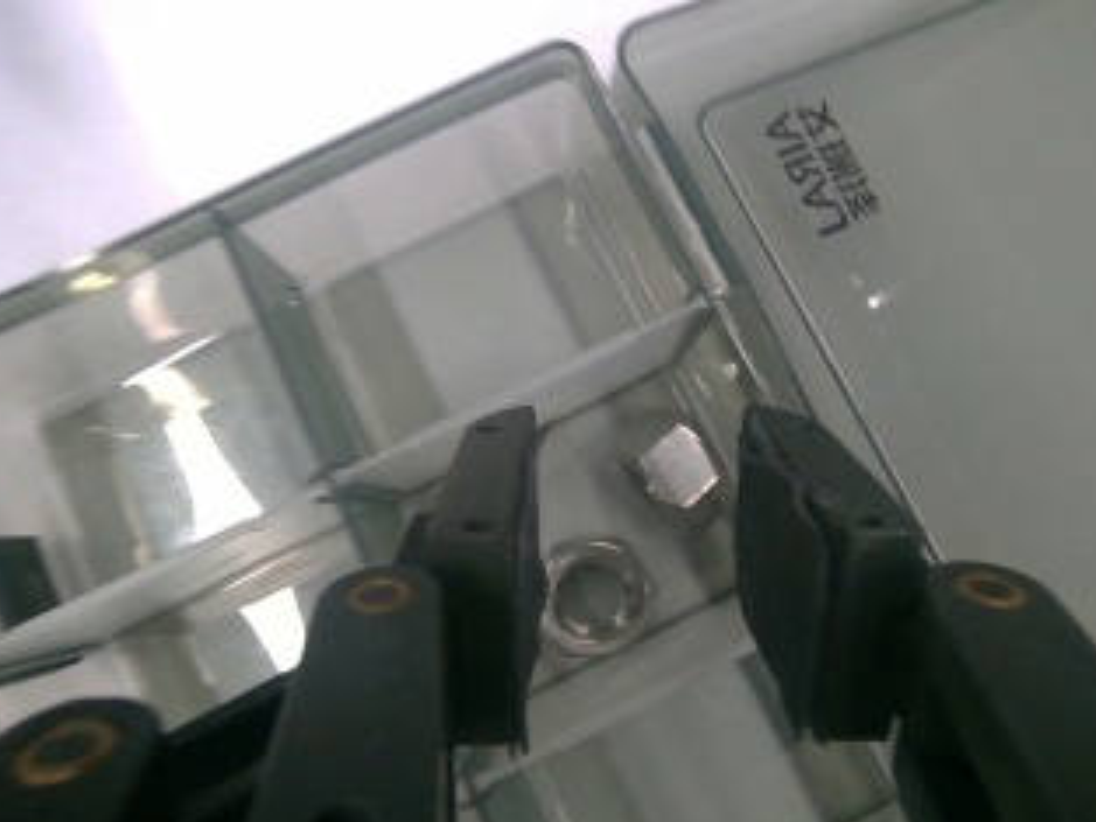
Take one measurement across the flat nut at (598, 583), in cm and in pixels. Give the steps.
Physical size: about 2.2 cm
Edges: (598, 540), (598, 655)
Apparent size = 655 - 540 = 115 px
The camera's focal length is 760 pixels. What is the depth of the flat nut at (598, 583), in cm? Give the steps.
Depth = focal length * physical size / apparent size = 760 * 2.2 / 115 = 14.5 cm
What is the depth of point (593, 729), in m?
0.109
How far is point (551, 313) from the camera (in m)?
0.160
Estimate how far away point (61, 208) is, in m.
0.164
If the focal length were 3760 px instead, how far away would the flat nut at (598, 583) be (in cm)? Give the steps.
Depth = focal length * physical size / apparent size = 3760 * 2.2 / 115 = 71.9 cm
